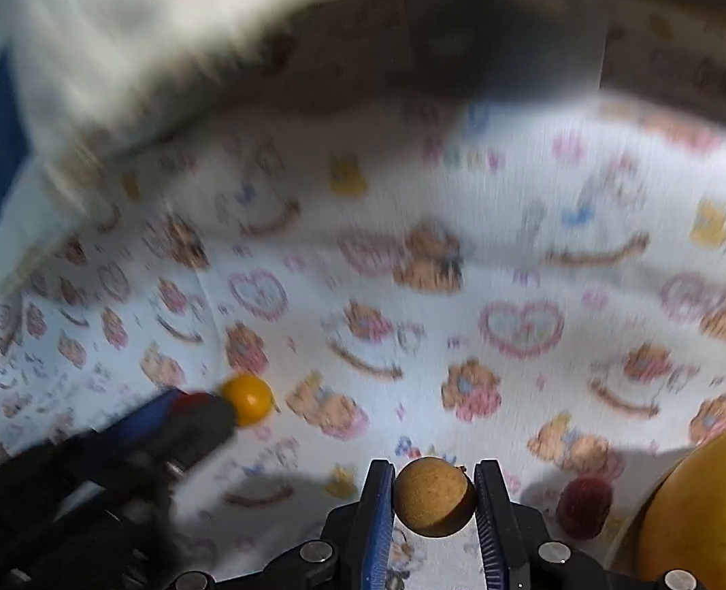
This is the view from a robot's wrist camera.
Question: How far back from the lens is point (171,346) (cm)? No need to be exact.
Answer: 26 cm

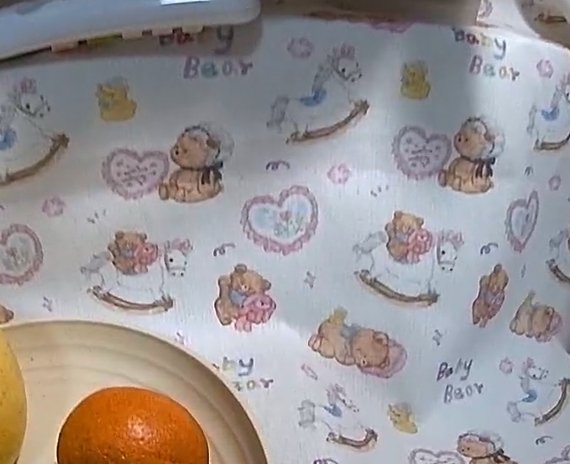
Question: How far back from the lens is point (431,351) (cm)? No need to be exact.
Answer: 25 cm

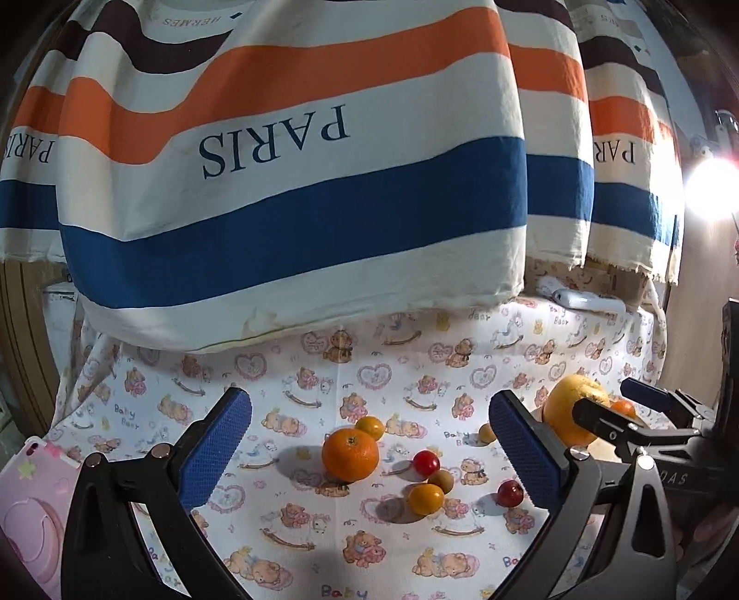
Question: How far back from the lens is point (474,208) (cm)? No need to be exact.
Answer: 17 cm

